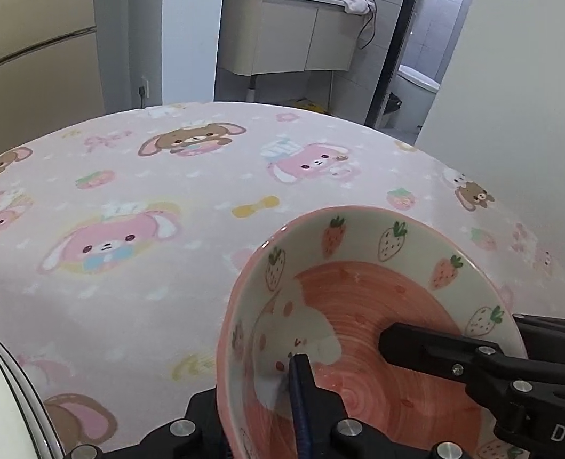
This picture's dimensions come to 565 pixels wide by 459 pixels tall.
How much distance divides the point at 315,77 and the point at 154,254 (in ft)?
7.174

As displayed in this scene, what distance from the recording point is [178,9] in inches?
36.99

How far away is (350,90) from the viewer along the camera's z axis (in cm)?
191.6

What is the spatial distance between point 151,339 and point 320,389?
8.8 centimetres

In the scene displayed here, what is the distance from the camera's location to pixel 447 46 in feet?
8.425

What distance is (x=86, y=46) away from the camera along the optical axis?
0.765 metres

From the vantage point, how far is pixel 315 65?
1539 millimetres

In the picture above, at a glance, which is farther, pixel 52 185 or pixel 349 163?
pixel 349 163

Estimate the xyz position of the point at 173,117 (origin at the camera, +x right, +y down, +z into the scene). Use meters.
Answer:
(-0.105, -0.115, 0.300)

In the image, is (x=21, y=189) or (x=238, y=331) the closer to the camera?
(x=238, y=331)

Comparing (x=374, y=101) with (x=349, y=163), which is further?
(x=374, y=101)

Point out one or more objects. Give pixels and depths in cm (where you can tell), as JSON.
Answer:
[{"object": "tall beige cabinet", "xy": [15, 28]}, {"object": "bathroom vanity", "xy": [292, 33], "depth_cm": 131.0}]

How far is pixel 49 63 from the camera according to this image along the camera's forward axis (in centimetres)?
71.1

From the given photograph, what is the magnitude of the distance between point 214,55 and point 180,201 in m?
1.206

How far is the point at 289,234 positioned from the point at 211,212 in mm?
113

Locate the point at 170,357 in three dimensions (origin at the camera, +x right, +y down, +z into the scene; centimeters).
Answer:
(-5.1, 5.8, 13.5)

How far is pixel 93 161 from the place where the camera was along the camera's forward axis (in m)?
0.233

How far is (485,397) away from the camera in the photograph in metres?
0.087
